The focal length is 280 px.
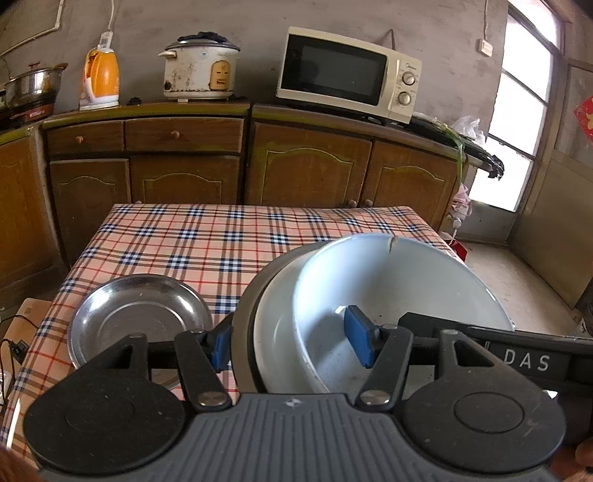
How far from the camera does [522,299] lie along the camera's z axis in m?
1.299

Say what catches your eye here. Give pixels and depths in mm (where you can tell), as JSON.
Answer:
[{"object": "brown wooden cabinet", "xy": [308, 174], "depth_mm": 818}, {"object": "orange kettle", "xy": [100, 78], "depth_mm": 624}, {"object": "steel pot", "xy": [32, 85]}, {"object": "steel plate", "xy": [137, 315], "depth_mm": 355}, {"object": "bright window", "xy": [519, 111]}, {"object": "cream microwave", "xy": [348, 74], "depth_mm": 716}]

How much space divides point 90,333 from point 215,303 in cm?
20.3

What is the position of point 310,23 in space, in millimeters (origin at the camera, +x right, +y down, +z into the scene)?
(65, -1002, 901)

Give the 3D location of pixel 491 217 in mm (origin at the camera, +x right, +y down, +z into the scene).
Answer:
(1546, -282, 1771)

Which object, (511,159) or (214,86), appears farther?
(511,159)

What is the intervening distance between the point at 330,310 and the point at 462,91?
1579 mm

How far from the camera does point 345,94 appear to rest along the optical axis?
2.472 ft

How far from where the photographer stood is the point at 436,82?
1077 mm

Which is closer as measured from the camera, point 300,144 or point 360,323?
point 360,323

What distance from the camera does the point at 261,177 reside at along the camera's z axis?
80.8 centimetres

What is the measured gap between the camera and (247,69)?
99.6cm

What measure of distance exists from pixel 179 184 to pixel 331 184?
473 mm

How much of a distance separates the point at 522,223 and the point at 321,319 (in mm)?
2481

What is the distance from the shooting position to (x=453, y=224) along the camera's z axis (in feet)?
3.041

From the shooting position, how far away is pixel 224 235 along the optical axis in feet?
1.877

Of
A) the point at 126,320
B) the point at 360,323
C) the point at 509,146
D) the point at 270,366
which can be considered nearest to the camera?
the point at 270,366

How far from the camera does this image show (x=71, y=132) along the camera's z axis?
2.016ft
